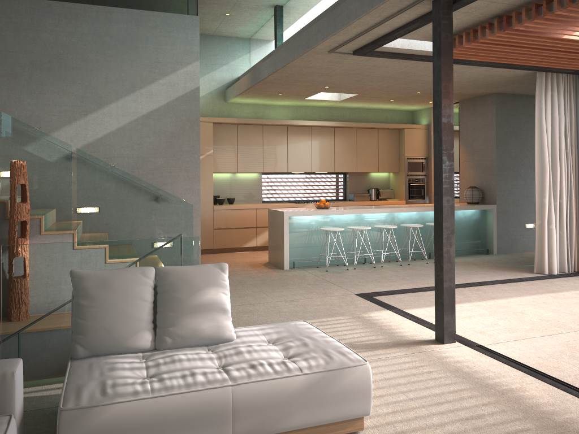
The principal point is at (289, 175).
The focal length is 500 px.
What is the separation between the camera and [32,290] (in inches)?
134

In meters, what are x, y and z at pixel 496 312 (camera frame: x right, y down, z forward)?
(2.19, 1.45, 5.29)

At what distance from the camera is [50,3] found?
6605 millimetres

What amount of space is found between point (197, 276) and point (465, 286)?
446 centimetres

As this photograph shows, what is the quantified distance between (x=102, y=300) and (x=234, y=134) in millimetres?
7044

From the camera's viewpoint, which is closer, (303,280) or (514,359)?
(514,359)

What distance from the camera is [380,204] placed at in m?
10.6

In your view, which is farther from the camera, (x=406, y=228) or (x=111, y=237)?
(x=406, y=228)

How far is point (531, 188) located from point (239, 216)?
555 cm

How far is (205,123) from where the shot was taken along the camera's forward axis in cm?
935

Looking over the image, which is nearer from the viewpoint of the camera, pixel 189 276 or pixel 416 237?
pixel 189 276

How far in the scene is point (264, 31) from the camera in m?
9.37

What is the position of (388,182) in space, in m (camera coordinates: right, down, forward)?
(2.27, 0.18, 11.41)

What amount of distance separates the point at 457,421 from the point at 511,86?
6.91 m

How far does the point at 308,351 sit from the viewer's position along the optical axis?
2924 millimetres

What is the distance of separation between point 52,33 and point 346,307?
515cm

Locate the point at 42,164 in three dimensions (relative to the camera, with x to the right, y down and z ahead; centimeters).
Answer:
(-265, -11, 536)

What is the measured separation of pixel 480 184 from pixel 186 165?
18.5ft

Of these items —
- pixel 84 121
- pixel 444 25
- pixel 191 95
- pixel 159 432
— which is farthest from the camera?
pixel 191 95

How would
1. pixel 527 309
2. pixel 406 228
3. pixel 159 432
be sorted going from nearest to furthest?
pixel 159 432, pixel 527 309, pixel 406 228

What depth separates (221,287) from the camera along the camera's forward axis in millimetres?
3171

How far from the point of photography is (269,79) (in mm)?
7795

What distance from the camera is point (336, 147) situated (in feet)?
34.5
